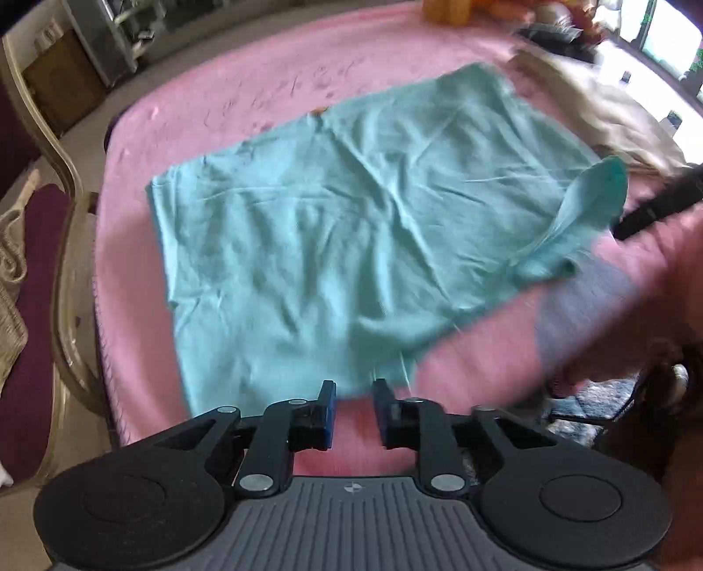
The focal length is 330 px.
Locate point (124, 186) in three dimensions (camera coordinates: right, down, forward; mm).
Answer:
(-246, -132, 268)

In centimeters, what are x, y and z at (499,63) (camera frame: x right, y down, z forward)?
(17.8, -30.2, 28.7)

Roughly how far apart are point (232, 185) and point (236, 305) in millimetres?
109

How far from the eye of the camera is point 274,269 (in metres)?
0.201

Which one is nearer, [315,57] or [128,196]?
[128,196]

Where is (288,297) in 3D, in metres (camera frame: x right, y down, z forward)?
(-0.039, -0.007, 0.193)

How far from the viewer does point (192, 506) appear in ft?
0.158

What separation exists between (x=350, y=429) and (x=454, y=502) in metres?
0.108

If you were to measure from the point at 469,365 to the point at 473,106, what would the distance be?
231 mm

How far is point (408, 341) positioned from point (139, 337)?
183mm

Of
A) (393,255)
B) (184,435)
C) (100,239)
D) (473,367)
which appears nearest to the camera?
(184,435)

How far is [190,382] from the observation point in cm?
16.9

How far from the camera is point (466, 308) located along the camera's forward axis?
0.174m

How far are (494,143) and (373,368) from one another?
0.653 ft

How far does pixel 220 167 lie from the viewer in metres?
0.247

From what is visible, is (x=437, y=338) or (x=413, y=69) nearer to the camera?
(x=437, y=338)

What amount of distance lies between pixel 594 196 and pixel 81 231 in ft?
1.549

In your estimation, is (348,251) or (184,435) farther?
(348,251)

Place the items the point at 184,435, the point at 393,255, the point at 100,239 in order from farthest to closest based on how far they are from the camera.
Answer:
the point at 100,239, the point at 393,255, the point at 184,435

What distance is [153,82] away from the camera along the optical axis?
1.189 meters

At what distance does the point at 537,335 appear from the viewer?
16.2cm

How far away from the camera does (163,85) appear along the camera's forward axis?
14.04 inches

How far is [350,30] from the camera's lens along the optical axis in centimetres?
35.0
